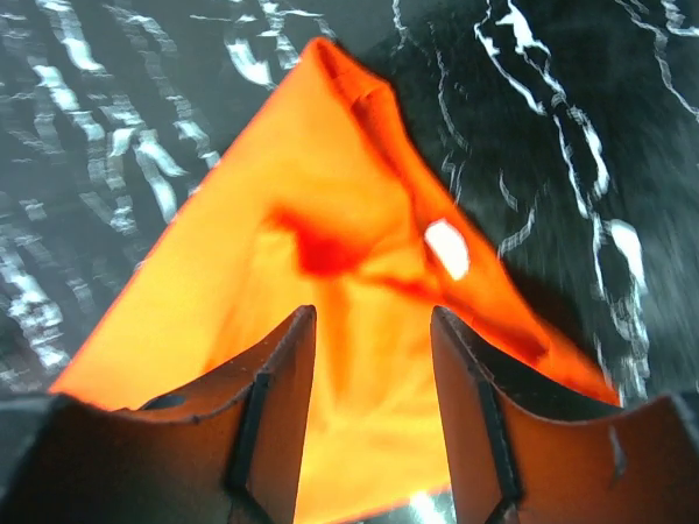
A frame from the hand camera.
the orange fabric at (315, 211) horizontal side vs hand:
left
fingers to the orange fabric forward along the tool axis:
84 mm
